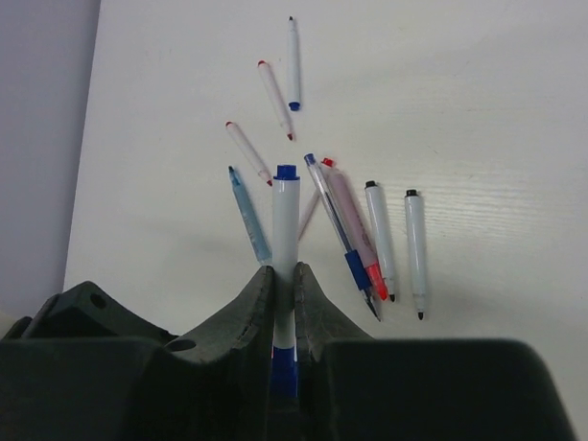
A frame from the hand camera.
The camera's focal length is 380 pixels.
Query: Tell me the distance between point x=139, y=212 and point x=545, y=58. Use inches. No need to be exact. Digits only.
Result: 17
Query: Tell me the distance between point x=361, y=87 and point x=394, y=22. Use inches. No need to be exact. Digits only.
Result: 2
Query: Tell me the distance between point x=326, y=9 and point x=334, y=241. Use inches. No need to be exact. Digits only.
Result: 8
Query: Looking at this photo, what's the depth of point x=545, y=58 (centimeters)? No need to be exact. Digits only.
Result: 22
